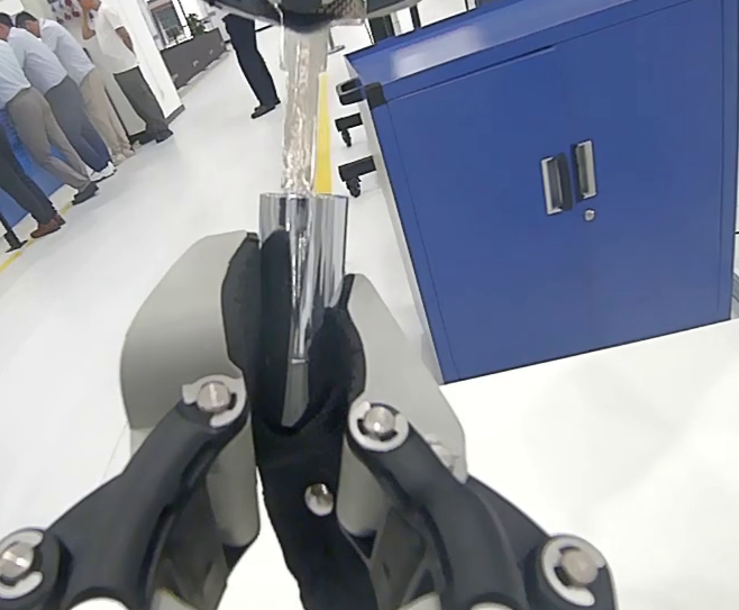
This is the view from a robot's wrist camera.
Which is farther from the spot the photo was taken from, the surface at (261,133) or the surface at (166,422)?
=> surface at (261,133)
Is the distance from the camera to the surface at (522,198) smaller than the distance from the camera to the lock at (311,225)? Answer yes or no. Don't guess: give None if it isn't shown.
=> No.
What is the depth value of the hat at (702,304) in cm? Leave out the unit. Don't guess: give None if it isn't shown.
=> None
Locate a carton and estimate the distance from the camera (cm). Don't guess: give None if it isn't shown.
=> None
